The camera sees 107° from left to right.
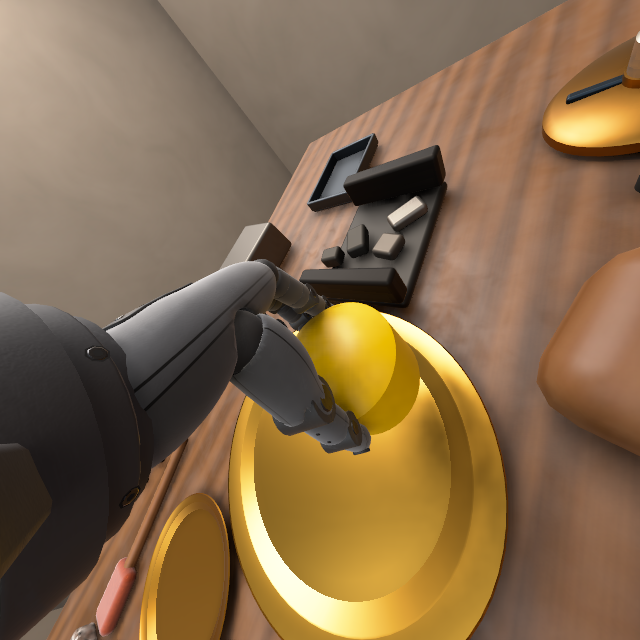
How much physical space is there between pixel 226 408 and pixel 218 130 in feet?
8.605

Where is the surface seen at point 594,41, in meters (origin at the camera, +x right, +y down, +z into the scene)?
(0.386, -0.392, 0.330)

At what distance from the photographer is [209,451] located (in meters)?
0.431

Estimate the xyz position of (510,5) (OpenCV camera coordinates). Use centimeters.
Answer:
(90.4, -149.2, 111.1)

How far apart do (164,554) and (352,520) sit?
356mm

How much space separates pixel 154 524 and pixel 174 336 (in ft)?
1.941

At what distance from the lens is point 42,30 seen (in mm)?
1368

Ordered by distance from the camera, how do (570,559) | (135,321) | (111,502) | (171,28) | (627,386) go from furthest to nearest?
(171,28) > (570,559) > (627,386) > (135,321) > (111,502)

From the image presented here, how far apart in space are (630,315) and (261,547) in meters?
0.408

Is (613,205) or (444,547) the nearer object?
(444,547)

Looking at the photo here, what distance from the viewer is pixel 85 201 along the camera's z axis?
61.99 inches

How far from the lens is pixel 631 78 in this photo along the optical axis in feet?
0.800

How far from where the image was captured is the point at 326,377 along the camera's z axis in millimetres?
143

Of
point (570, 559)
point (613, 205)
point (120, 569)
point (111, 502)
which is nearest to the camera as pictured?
point (111, 502)

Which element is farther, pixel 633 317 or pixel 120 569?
pixel 120 569

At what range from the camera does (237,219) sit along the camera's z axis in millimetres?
2347

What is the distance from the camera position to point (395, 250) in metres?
0.336

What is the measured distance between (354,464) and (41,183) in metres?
2.321

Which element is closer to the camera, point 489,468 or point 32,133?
point 489,468

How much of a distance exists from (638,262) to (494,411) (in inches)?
5.83

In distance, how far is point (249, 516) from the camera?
0.312m

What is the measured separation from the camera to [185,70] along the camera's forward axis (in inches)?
74.37

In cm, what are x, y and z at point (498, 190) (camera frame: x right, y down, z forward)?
(24.2, -17.5, 31.7)
